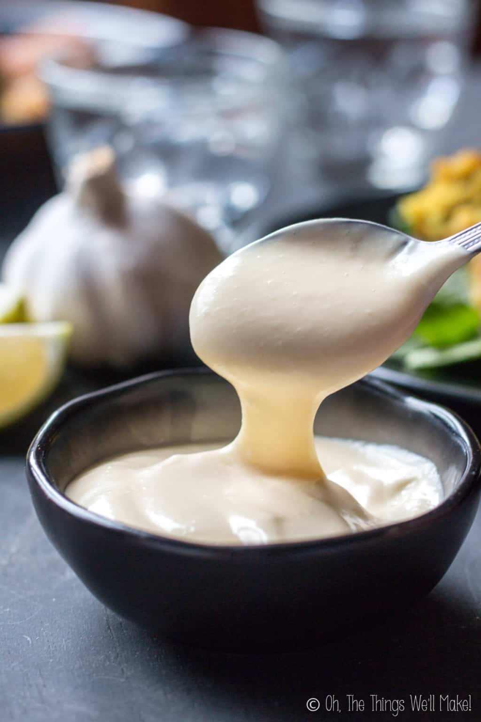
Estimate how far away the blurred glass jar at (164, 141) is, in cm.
50.3
